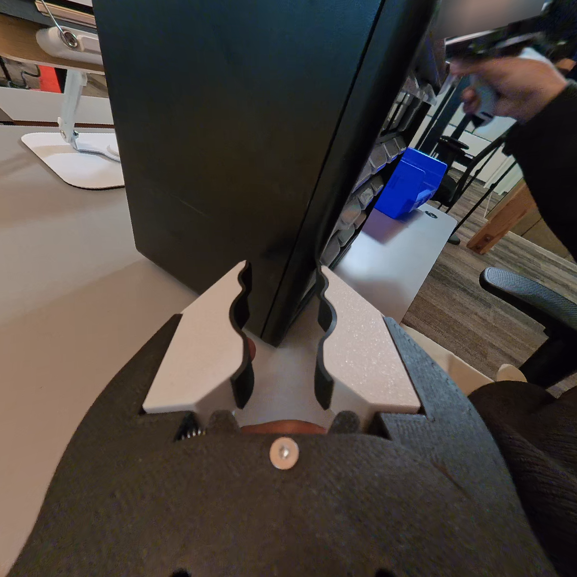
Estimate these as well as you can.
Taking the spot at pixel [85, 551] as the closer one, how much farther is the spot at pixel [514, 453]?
0.168m

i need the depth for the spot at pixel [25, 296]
0.185m

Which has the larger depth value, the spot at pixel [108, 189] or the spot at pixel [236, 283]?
The spot at pixel [108, 189]

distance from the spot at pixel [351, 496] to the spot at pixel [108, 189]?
0.395m

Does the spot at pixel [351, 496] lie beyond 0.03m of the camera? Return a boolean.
True

